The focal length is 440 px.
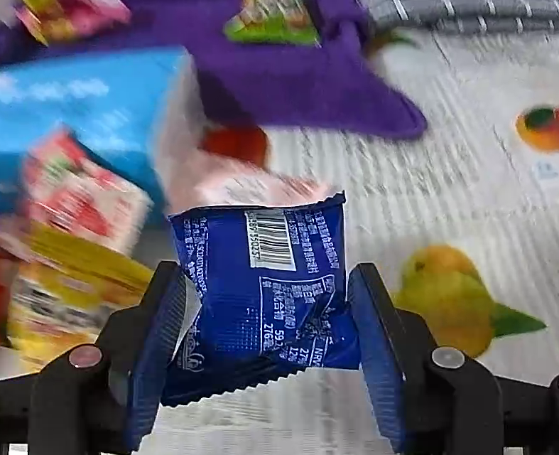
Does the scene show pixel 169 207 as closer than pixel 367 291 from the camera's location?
No

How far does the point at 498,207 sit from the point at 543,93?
0.132 metres

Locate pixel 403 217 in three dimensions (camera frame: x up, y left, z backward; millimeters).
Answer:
(4, -64, -220)

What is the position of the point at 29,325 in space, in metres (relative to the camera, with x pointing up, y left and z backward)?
(-0.042, 0.097, -0.150)

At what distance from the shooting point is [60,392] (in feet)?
0.213

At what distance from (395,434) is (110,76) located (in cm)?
21.9

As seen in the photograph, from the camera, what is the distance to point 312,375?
172 mm

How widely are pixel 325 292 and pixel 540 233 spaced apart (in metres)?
0.157

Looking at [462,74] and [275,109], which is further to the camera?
[462,74]

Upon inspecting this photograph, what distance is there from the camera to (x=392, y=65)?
0.995 feet

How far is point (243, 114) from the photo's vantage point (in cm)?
26.6

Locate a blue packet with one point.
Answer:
(266, 305)

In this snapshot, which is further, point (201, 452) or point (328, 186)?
point (328, 186)

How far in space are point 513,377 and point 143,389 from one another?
0.512 feet

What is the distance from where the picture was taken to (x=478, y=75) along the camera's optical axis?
291 mm

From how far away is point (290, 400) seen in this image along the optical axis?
167 millimetres

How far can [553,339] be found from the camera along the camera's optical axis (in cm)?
16.9

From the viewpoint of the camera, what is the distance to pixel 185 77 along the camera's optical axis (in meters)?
0.231
